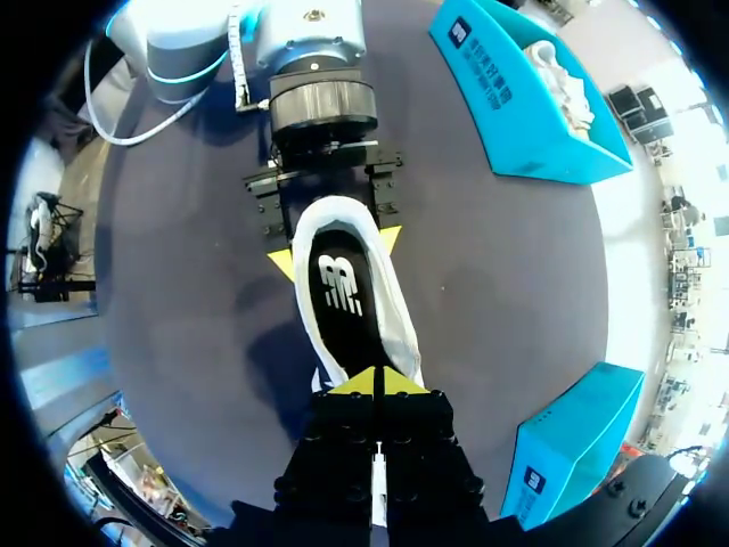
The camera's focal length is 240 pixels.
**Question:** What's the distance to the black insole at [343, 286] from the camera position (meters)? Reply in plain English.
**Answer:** The camera sees the black insole at [343, 286] at a depth of 0.212 m.

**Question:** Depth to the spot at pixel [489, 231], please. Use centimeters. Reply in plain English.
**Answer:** The camera sees the spot at pixel [489, 231] at a depth of 28.7 cm.

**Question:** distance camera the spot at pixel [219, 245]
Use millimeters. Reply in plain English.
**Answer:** In camera coordinates, the spot at pixel [219, 245] has a depth of 220 mm.

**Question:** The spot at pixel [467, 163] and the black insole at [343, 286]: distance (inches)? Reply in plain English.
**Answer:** From the spot at pixel [467, 163] to the black insole at [343, 286] it is 9.2 in.

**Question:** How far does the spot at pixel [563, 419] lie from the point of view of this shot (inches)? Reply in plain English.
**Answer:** Looking through the camera, the spot at pixel [563, 419] is about 10.5 in away.

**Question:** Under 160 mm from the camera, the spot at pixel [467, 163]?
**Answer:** No.

